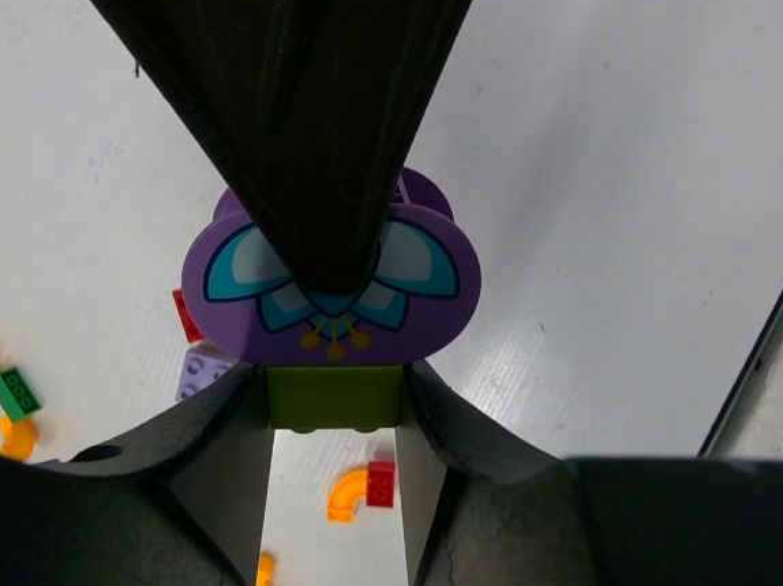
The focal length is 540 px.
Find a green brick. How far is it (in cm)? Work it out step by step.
Position in the image: (12, 393)
Opposite edges: (0, 372), (26, 415)
Size in pixels = sqrt((26 - 0)^2 + (415 - 372)^2) = 50 px
True size: about 3.1 cm
Depth = focal length * true size / size in pixels = 540 * 3.1 / 50 = 33.5 cm
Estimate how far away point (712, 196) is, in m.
0.285
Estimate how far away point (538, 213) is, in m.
0.295
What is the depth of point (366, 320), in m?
0.116
